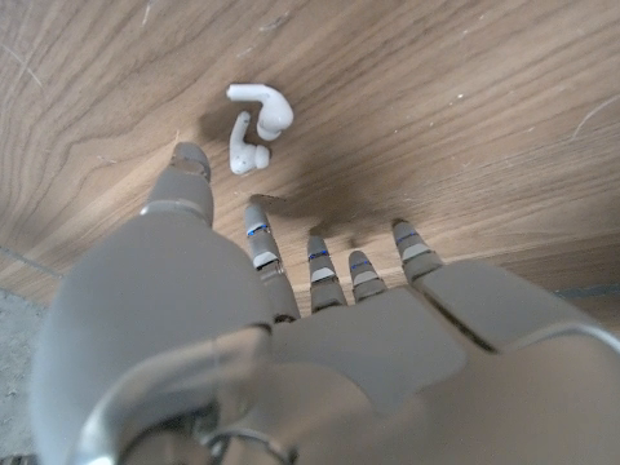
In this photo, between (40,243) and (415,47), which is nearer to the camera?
(415,47)

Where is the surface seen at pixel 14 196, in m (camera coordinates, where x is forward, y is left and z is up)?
(0.238, 0.261, 0.029)

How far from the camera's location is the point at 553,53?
0.115 meters

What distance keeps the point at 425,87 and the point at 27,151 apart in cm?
25.7

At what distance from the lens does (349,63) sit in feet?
0.413

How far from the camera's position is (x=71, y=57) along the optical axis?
0.136 m

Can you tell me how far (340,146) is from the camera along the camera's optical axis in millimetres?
158

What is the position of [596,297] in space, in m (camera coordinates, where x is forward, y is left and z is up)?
(0.239, -0.223, -0.047)

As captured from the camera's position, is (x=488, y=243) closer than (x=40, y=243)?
Yes

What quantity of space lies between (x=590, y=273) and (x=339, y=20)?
234 mm

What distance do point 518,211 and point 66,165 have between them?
30.2 centimetres

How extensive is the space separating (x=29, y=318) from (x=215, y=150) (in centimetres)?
59.7

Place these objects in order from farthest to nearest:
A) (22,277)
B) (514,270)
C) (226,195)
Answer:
1. (22,277)
2. (514,270)
3. (226,195)

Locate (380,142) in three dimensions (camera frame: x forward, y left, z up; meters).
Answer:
(0.154, -0.036, 0.043)

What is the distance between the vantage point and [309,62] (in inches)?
5.00

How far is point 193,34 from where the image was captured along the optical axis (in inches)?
4.85

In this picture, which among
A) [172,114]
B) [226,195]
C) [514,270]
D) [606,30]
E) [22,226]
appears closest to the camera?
[606,30]

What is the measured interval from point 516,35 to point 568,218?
11.7 cm

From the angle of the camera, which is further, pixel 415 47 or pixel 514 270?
pixel 514 270

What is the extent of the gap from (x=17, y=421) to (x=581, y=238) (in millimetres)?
776

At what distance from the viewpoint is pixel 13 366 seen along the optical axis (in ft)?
1.526

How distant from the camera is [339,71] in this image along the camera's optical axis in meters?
0.129

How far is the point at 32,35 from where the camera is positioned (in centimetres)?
13.0
